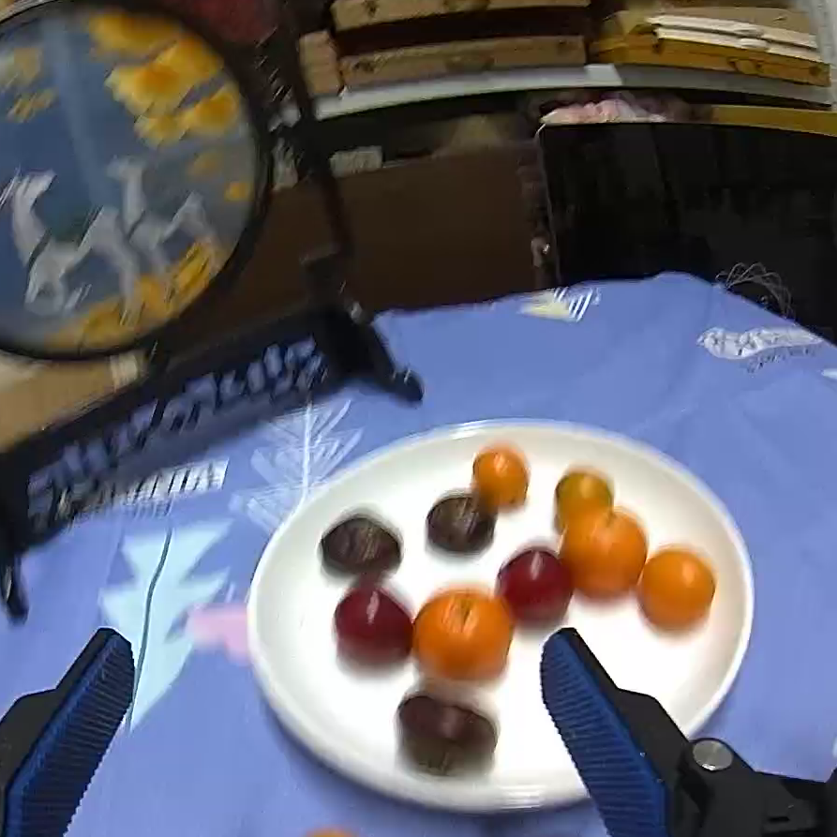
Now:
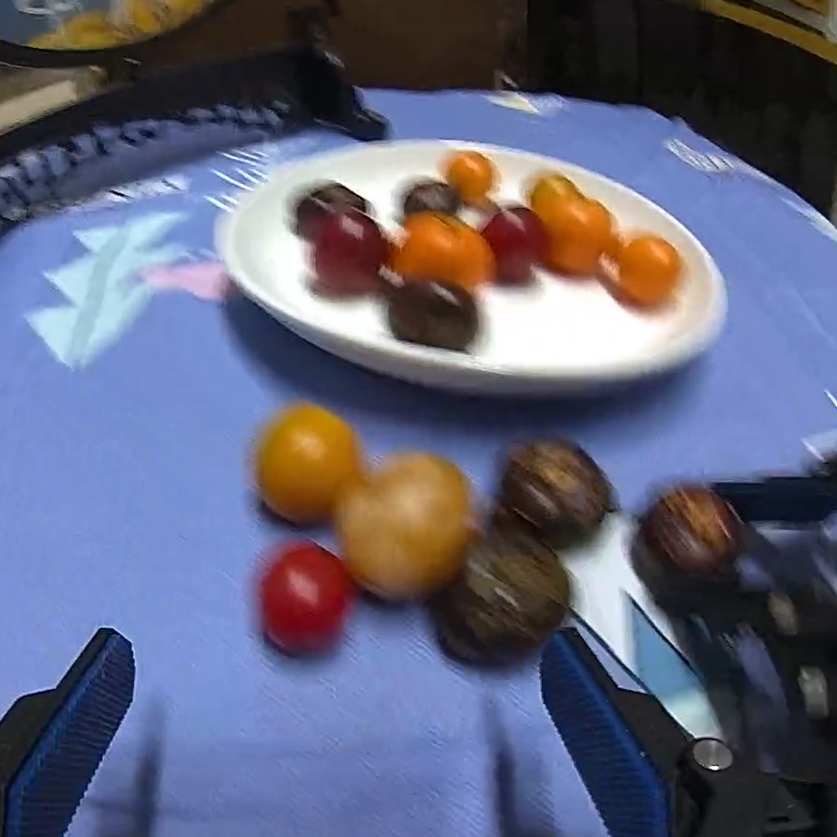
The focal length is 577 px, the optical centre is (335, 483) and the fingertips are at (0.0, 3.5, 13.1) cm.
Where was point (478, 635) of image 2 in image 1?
out of view
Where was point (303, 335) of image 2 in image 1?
[323, 756]
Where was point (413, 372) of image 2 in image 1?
[427, 799]
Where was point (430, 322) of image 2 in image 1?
[442, 748]
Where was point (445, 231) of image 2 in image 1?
[459, 611]
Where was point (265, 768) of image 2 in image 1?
out of view
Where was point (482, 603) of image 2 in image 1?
out of view
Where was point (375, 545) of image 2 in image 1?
out of view
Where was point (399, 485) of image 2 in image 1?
out of view
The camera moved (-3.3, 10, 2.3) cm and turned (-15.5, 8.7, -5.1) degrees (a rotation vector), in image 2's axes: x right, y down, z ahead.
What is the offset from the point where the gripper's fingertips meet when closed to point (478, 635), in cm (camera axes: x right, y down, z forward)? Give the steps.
Same point in image 1: out of view, so can't triangulate
Depth ≈ 14.7 cm
Right of the camera ≈ 3.8 cm
Down from the camera ≈ 4.1 cm
Offset = (right, down, depth) − fingertips = (3.8, 4.1, 14.7) − (0.0, 3.5, 13.1) = (3.8, 0.6, 1.6) cm
Between the fingers? maybe
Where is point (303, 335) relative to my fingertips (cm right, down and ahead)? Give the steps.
Same point in image 1: (323, 756)
Lens distortion: too large to triangulate
Depth ≈ 21.2 cm
Right of the camera ≈ -1.2 cm
Down from the camera ≈ -5.6 cm
Offset = (right, down, depth) − fingertips = (-1.2, -5.6, 21.2) − (0.0, 3.5, 13.1) = (-1.2, -9.1, 8.1) cm
Between the fingers? no
